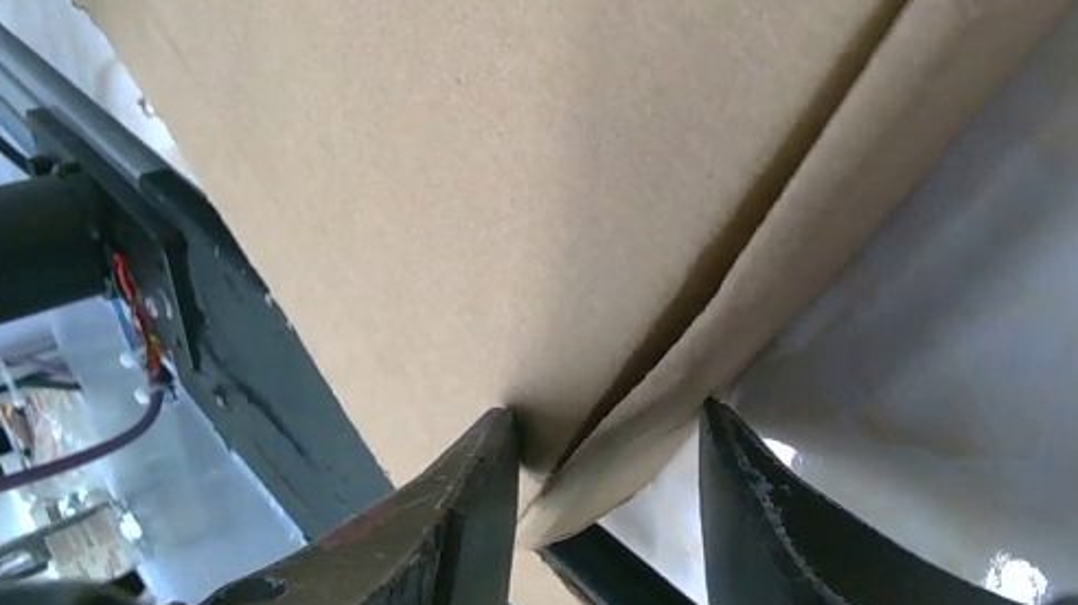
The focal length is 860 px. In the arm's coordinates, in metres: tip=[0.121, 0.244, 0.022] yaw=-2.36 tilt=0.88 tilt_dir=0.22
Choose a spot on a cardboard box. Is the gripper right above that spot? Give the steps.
Cardboard box: at (548, 73)
Spot straight below the gripper: (611, 421)
Error right in the picture ≈ 0.004 m
Error up in the picture ≈ 0.062 m
Picture right, in the arm's axes = (cos(yaw), sin(yaw)) = (cos(-2.36), sin(-2.36)) = (-0.710, -0.704)
Picture up, in the arm's axes = (-sin(yaw), cos(yaw)) = (0.704, -0.710)
Move = error right · picture right + error up · picture up = 0.004 · (-0.710, -0.704) + 0.062 · (0.704, -0.710) = (0.041, -0.047) m
Target = tip + move = (0.121, 0.244) + (0.041, -0.047) = (0.162, 0.197) m
Distance to move = √(0.041² + (-0.047)²) = 0.062 m
Lined up (within 0.02 m)? 0.062 ≥ 0.02, so no
